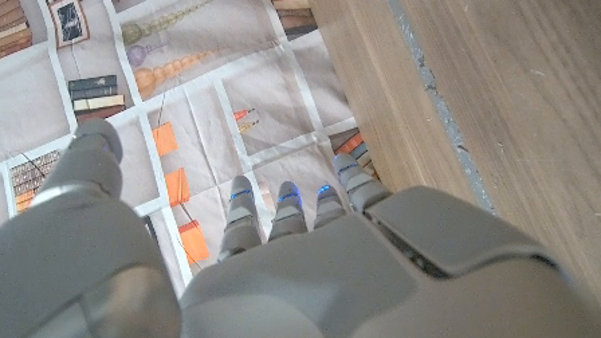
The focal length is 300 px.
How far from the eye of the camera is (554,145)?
200 millimetres

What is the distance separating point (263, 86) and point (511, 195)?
42.3 centimetres

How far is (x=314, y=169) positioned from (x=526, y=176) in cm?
32.7

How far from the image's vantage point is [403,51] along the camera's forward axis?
32.3 cm

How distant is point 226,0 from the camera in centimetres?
59.7

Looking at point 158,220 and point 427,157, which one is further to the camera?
point 158,220

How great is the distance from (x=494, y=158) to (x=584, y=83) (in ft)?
0.29

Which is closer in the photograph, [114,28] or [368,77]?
[368,77]

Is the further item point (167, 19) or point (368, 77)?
point (167, 19)

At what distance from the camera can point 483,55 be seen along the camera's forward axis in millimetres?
226

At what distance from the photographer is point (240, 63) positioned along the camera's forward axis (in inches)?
22.33

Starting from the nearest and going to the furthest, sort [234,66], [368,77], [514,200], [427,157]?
[514,200]
[427,157]
[368,77]
[234,66]

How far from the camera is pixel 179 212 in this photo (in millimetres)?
511

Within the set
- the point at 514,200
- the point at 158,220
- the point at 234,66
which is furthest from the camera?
the point at 234,66

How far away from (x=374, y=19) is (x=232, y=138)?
0.993 feet

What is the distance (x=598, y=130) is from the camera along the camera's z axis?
0.17 m

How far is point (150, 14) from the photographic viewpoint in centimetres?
59.3

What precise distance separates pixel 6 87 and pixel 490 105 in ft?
2.68

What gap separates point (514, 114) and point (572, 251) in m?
0.09

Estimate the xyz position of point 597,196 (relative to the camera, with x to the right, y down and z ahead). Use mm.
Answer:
(163, 14, 186)

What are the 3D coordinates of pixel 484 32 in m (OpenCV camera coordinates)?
(0.123, -0.085, 0.217)

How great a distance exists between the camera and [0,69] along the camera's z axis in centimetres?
56.2

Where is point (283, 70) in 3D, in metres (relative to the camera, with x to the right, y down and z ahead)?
(-0.035, -0.173, 0.570)
